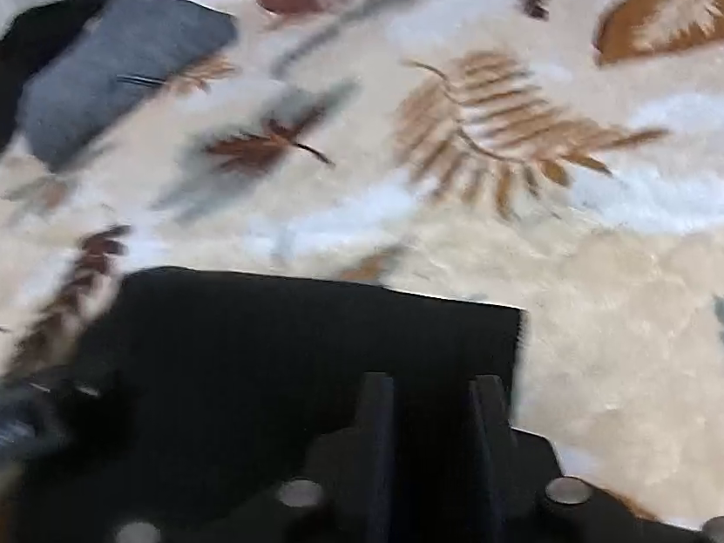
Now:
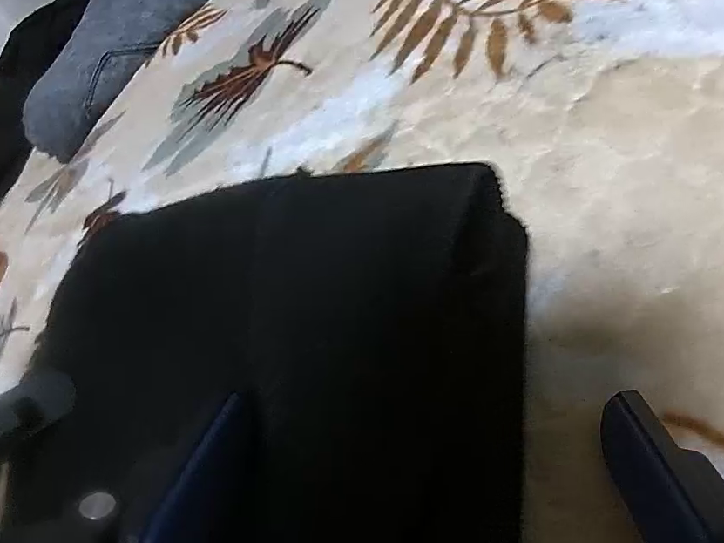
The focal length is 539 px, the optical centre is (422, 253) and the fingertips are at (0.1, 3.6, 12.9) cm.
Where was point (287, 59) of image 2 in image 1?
[305, 144]
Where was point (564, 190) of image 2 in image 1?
[545, 323]
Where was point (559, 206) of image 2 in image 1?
[540, 334]
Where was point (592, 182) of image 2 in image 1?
[566, 321]
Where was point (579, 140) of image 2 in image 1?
[561, 287]
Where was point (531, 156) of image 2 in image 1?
[523, 292]
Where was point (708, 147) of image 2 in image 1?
[655, 309]
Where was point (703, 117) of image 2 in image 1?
[656, 285]
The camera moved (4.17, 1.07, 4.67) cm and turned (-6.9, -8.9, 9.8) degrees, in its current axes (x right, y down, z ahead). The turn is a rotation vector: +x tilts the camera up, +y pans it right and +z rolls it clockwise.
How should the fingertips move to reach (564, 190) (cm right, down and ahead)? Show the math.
In image 1: (545, 323)
Lens distortion: small
Without the rotation = (545, 323) rotated by (6.9, 8.9, -9.8) degrees = (641, 230)
Disparity in x = 641 - 564 = 77 px
Pixels from centre = 641 - 422 = 219 px
Depth = (focal length * move right - pixels from centre * move ahead) / disparity = (539 * 4.17 - 219 * 4.67) / 77 = (2247.63 - 1022.73) / 77 = 1224.9 / 77 = 15.9 cm
Right of the camera = (x - centre x) * depth / focal length = (564 - 422) * 15.9 / 539 = 4.2 cm
Down from the camera = (y - centre y) * depth / focal length = (190 - 253) * 15.9 / 539 = -1.9 cm
From the fingertips = (right, down, depth) - fingertips = (4.2, -1.9, 15.9) - (0.1, 3.6, 12.9) = (4.1, -5.5, 3.0) cm
Would the fingertips close on that exact spot? no
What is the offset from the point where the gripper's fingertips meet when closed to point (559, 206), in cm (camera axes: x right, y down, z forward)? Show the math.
In image 1: (540, 334)
Lens distortion: small
Without the rotation = (540, 334) rotated by (6.9, 8.9, -9.8) degrees = (637, 242)
Disparity in x = 637 - 559 = 78 px
Pixels from centre = 637 - 422 = 215 px
Depth = (focal length * move right - pixels from centre * move ahead) / disparity = (539 * 4.17 - 215 * 4.67) / 78 = (2247.63 - 1004.05) / 78 = 1243.58 / 78 = 15.9 cm
Right of the camera = (x - centre x) * depth / focal length = (559 - 422) * 15.9 / 539 = 4.0 cm
Down from the camera = (y - centre y) * depth / focal length = (206 - 253) * 15.9 / 539 = -1.4 cm
From the fingertips = (right, down, depth) - fingertips = (4.0, -1.4, 15.9) - (0.1, 3.6, 12.9) = (3.9, -5.0, 3.0) cm
Would the fingertips close on that exact spot? no
